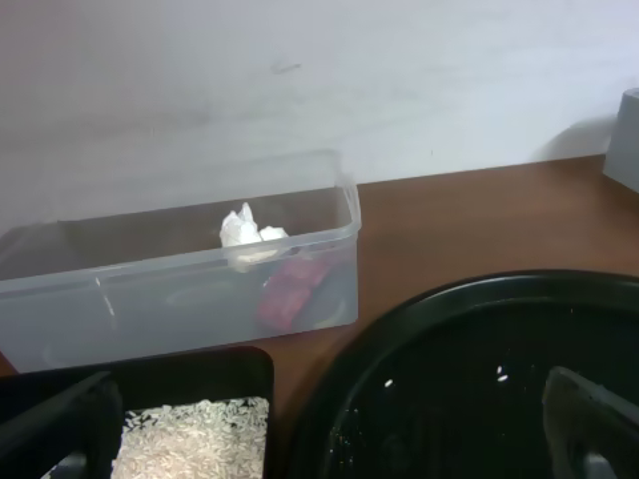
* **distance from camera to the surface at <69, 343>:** 0.347 m
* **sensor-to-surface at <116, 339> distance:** 0.348 m
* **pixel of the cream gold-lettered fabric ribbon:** not in the image
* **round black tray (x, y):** <546, 346>
